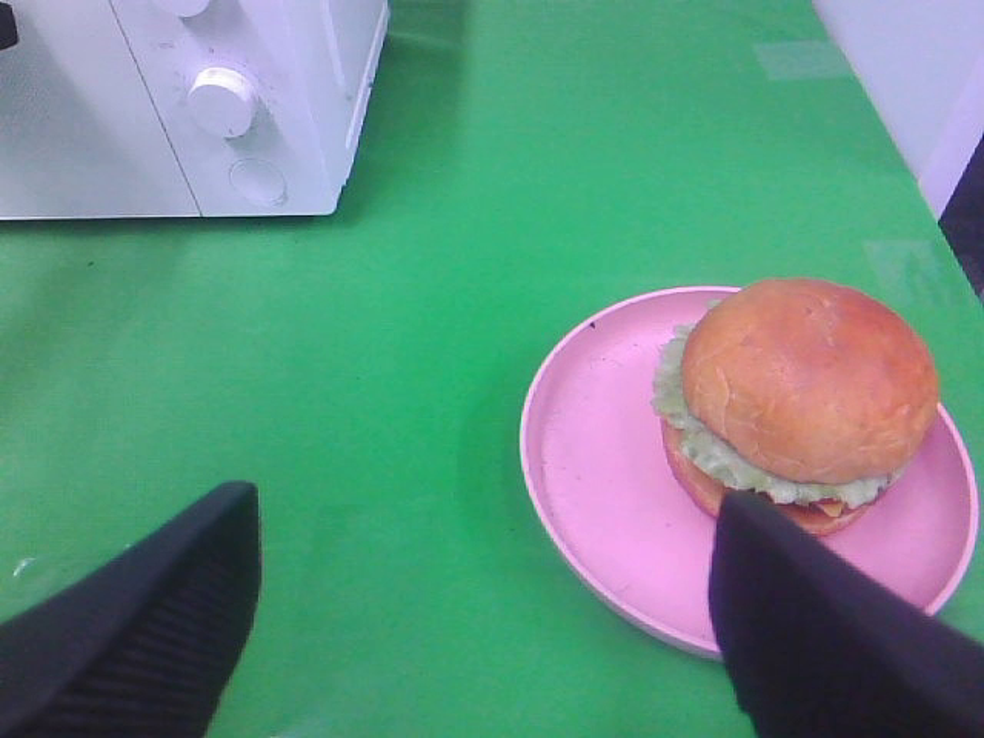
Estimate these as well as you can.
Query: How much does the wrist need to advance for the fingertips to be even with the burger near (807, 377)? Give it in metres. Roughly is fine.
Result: 0.17 metres
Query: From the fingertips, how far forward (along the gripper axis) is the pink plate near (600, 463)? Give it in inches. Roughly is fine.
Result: 9 inches
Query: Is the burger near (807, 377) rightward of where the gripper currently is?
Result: yep
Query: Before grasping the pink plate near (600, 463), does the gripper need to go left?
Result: nope
